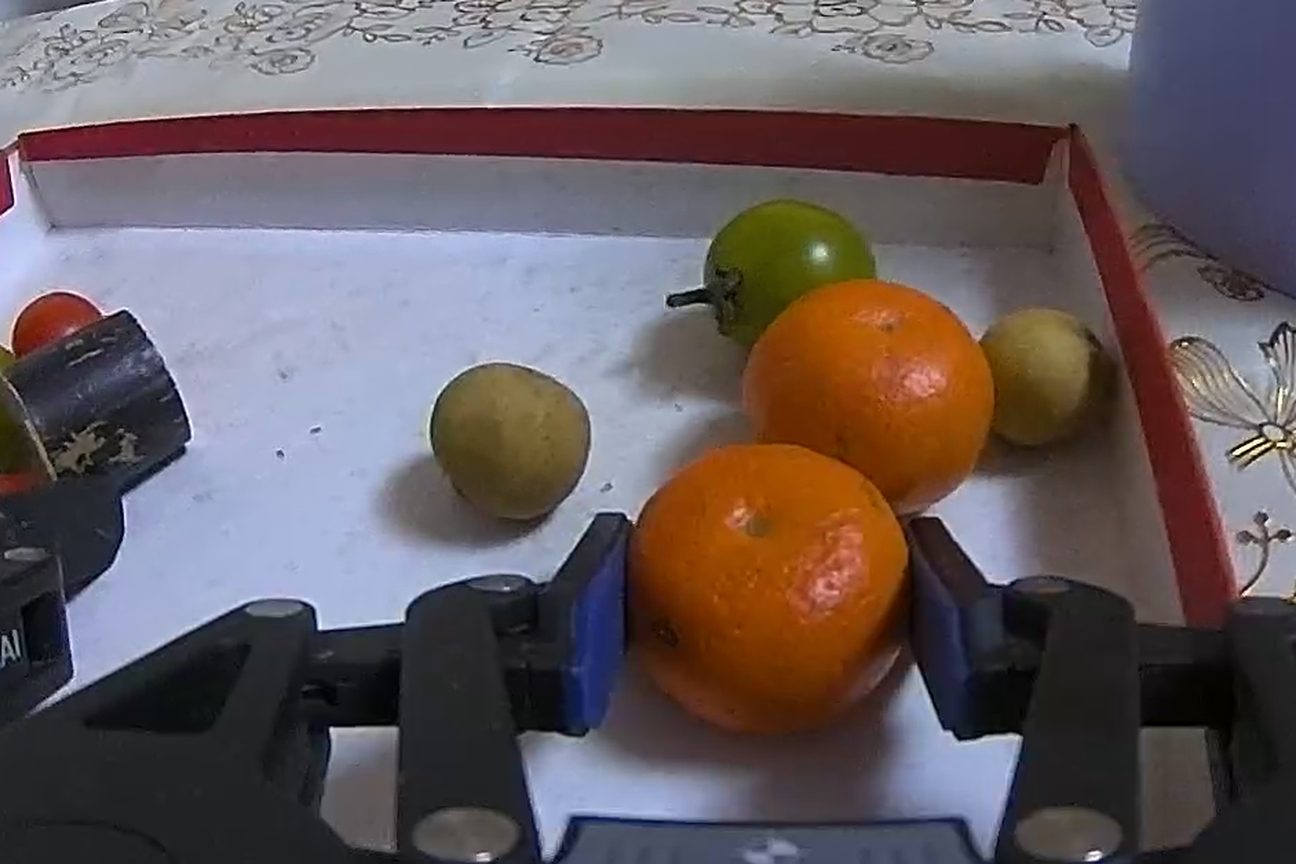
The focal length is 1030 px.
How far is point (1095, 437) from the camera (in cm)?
19.6
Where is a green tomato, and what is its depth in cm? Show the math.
Pixel: (769, 254)
Opposite edges: (696, 304), (849, 221)
Size in pixels = √((849 − 696)² + (304 − 221)²) = 174 px
Real size ≈ 3.6 cm
Distance from the camera = focal length × real size ÷ size in pixels = 1030 × 3.6 ÷ 174 = 21.3 cm
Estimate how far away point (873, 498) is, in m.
0.133
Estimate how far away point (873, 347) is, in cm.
17.3
